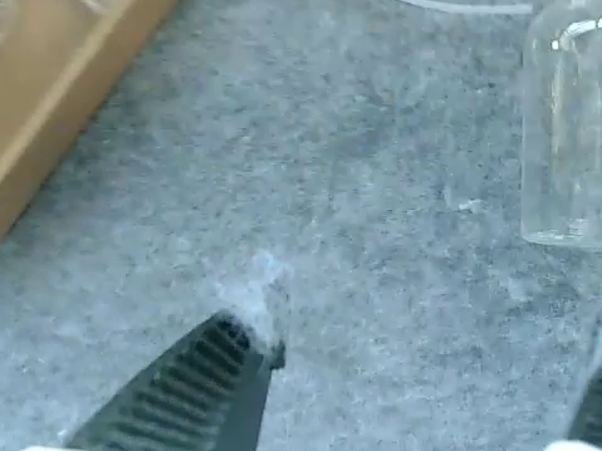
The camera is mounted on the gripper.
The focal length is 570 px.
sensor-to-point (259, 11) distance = 9.7 in.
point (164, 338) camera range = 10.3 in.
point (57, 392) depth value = 10.5 in.
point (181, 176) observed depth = 10.0 in.
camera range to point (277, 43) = 9.7 in.
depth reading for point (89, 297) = 10.3 in.
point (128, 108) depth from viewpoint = 10.0 in.
